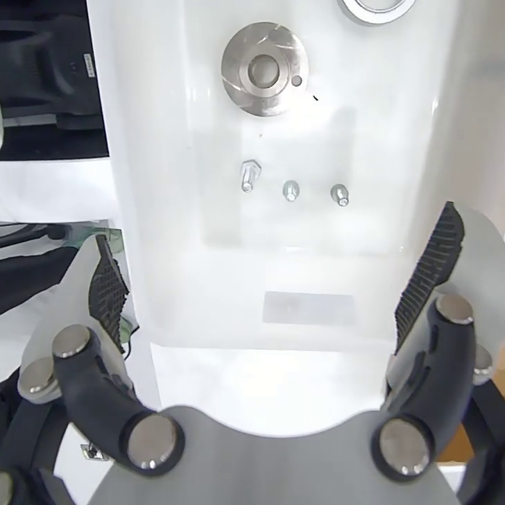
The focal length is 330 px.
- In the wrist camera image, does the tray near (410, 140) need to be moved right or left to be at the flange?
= left
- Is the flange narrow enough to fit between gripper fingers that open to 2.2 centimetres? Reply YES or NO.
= NO
